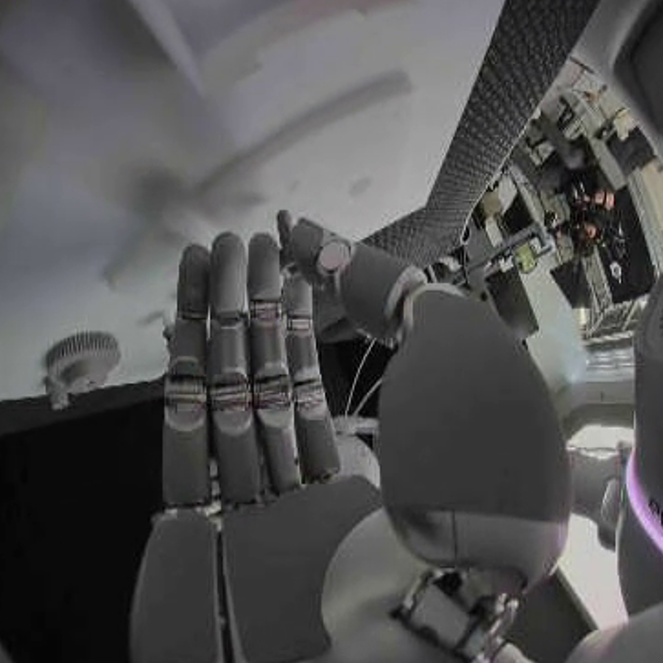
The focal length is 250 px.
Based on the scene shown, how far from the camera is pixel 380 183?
0.528 ft

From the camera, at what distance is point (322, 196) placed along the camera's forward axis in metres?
0.14

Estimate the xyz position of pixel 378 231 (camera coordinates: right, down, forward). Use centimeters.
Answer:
(5.1, -8.7, 25.4)

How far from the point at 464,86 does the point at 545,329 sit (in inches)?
126.26

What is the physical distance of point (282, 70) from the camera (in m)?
0.07

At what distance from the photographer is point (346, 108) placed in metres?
0.09

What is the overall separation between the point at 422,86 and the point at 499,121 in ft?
0.38

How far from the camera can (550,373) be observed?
7.436ft

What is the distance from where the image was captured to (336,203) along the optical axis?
0.16m

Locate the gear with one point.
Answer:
(81, 355)

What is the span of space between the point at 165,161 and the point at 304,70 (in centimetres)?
5.8

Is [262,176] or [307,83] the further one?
[262,176]

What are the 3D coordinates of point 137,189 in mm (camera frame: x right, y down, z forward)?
(-77, -45, 74)

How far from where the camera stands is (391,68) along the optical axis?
8.0 cm

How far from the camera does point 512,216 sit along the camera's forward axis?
43.52 inches

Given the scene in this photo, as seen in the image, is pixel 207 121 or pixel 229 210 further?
pixel 229 210

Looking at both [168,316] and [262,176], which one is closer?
[262,176]

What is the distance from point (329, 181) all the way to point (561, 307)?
129.09 inches
